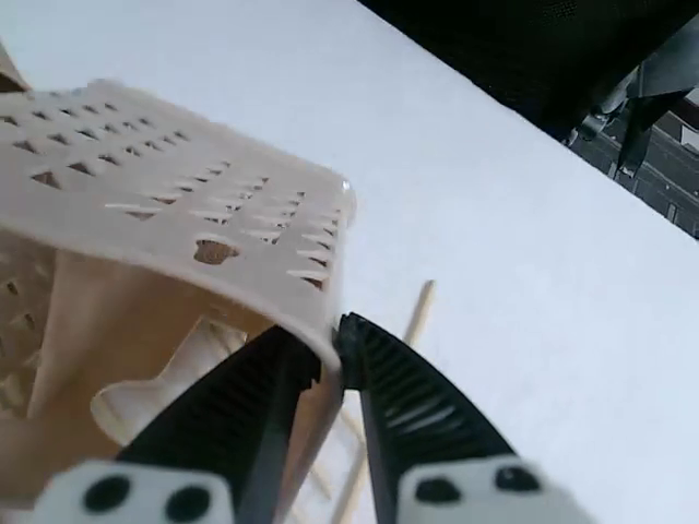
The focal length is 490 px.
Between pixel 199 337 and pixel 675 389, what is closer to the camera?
pixel 199 337

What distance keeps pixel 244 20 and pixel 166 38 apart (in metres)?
0.065

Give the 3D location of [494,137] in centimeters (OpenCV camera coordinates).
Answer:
(11.0, -10.2, 40.1)

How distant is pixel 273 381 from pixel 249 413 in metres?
0.011

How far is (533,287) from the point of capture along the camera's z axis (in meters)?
0.335

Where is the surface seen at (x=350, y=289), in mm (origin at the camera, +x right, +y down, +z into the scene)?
(-5, 16, 293)

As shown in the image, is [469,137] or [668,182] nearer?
[469,137]

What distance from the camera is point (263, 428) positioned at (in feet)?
0.302

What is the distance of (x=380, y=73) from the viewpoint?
1.304ft

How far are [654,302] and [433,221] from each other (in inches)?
6.98

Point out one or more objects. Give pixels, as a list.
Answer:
- basket (165,209)

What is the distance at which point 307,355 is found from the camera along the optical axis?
12.1 cm

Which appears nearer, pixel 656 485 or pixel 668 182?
pixel 656 485

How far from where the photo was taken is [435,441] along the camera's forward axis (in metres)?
0.088

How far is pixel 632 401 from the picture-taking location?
31.5 cm

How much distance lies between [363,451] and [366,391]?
0.156m

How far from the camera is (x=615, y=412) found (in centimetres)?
30.7

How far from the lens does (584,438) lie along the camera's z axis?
292 millimetres
